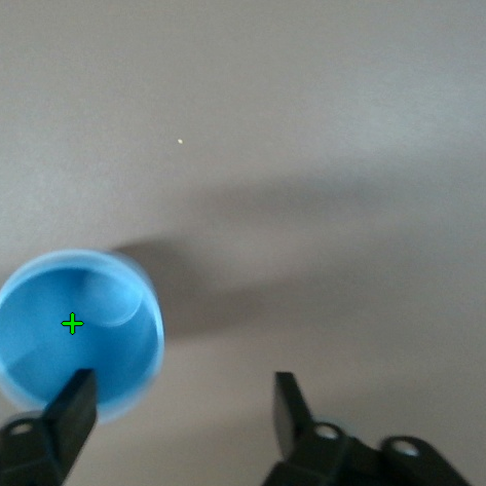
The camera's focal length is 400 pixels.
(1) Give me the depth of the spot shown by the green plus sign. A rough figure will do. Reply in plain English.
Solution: The spot shown by the green plus sign lies at roughly 26 centimeters from the camera.
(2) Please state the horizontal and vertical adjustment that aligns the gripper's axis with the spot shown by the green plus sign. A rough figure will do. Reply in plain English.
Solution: To center the spot shown by the green plus sign on the tool axis, the gripper moves 8 centimeters to the left and 1 centimeter up.
